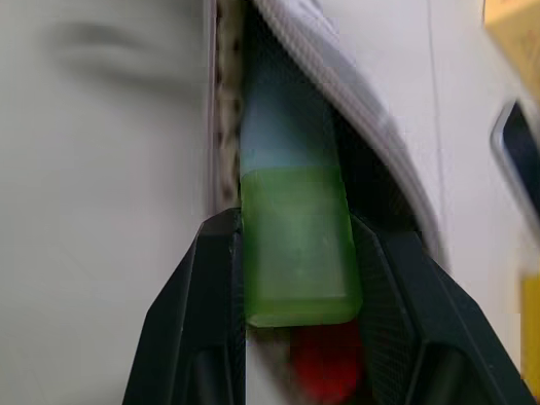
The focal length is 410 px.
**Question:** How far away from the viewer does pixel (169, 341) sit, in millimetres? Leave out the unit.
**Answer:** 60

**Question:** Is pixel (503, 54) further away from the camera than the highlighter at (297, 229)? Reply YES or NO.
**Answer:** YES.

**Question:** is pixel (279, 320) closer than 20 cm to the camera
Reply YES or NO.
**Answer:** YES.

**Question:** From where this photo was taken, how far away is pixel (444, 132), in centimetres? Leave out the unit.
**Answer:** 33

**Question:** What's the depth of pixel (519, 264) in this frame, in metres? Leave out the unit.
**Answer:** 0.37

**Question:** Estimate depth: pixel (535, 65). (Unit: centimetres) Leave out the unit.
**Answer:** 41

